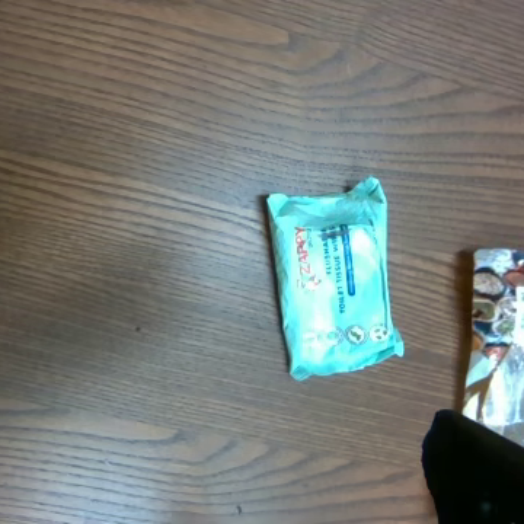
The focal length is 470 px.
Question: Does the teal packet seen at (329, 227) surpass 20 centimetres in width?
Answer: No

Question: How long is the teal packet seen at (329, 227) from one end to the other? Round it. Spell it out.
Answer: Twelve centimetres

Question: For this image, determine the depth of the teal packet seen at (329, 227). Round it. Spell it out.
Answer: Thirty-one centimetres

